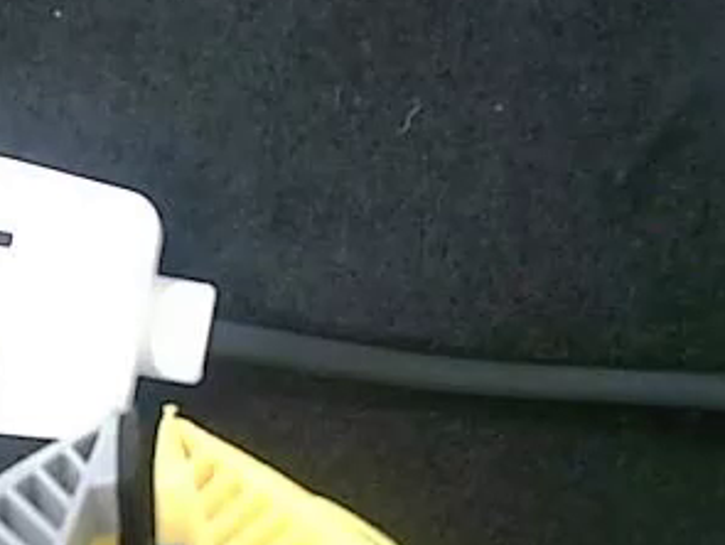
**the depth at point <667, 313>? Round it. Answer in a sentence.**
The camera sees point <667, 313> at a depth of 14 centimeters.

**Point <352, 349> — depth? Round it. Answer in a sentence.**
The camera sees point <352, 349> at a depth of 14 centimeters.

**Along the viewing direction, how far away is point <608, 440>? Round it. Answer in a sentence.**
The camera is separated from point <608, 440> by 14 centimeters.

